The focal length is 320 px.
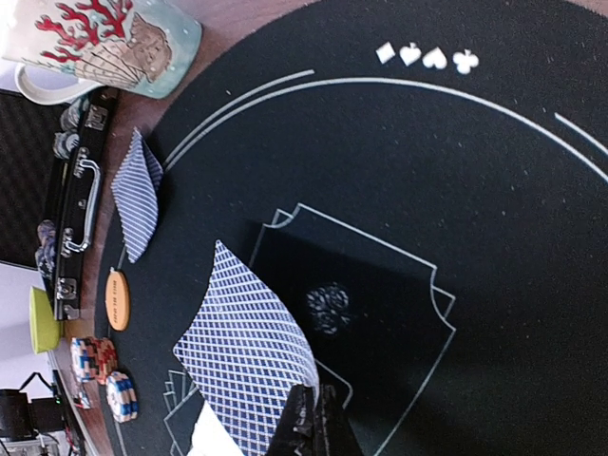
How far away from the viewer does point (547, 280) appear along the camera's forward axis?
0.070 meters

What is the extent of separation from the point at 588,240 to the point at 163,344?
21.3 centimetres

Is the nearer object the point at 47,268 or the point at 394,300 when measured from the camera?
the point at 394,300

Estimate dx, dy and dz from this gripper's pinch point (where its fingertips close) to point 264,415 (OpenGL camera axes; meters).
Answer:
(-0.016, -0.008, -0.001)

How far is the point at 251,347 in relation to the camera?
10.3 cm

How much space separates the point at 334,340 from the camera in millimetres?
109

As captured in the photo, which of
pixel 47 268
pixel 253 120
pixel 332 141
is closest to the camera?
pixel 332 141

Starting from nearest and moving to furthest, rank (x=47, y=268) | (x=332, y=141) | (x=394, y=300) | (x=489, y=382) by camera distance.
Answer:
1. (x=489, y=382)
2. (x=394, y=300)
3. (x=332, y=141)
4. (x=47, y=268)

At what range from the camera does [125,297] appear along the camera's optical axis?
214mm

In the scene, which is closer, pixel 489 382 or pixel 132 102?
pixel 489 382

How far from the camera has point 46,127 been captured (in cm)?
41.3

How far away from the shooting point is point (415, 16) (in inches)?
4.05

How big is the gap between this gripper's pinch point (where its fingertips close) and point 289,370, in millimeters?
13

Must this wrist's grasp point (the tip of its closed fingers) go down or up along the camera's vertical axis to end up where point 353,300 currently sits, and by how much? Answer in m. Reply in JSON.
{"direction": "up", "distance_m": 0.029}

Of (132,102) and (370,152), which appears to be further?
(132,102)

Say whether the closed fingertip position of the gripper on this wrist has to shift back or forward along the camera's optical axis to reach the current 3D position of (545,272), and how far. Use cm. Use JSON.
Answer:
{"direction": "back", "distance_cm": 2.1}

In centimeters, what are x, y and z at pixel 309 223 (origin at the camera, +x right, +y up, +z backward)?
(0.0, 0.1, -12.2)

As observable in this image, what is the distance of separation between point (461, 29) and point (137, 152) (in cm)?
22.5

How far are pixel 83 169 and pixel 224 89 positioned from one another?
247 millimetres

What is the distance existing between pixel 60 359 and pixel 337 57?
628mm

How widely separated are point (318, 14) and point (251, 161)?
3.17 inches

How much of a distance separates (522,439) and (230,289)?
0.375ft

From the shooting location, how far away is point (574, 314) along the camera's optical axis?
0.210 ft

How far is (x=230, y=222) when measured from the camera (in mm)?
150

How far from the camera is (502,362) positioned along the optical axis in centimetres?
7.4

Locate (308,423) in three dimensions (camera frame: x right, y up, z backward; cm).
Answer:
(0.0, -5.0, -7.1)

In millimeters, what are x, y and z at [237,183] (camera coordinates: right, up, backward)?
(-34, 20, -150)
